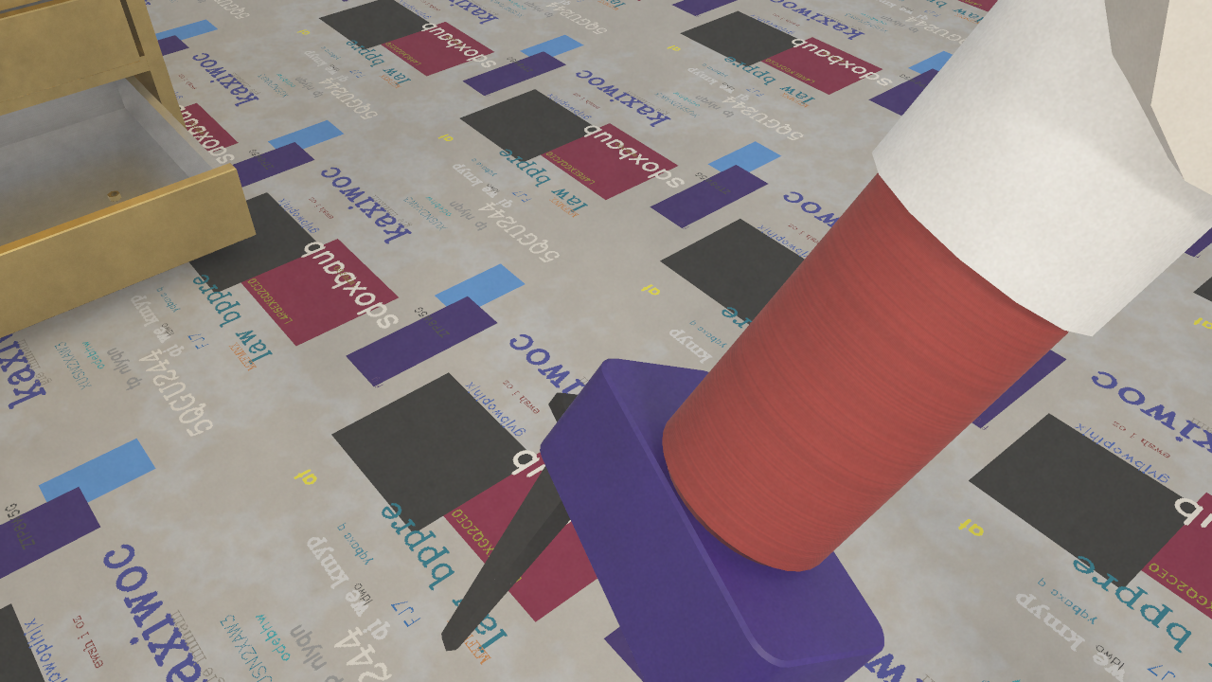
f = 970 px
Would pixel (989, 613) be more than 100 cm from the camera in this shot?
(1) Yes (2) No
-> 2
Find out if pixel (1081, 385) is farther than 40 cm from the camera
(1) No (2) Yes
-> 2
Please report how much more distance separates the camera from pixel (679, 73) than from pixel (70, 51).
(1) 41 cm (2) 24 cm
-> 2
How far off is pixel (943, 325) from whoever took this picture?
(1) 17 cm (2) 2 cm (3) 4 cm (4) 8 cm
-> 1
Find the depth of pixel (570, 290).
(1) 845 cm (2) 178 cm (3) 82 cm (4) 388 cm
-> 3
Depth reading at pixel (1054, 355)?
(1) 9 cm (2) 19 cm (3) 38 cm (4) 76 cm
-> 4
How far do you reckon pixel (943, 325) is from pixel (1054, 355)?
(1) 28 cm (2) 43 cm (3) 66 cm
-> 3
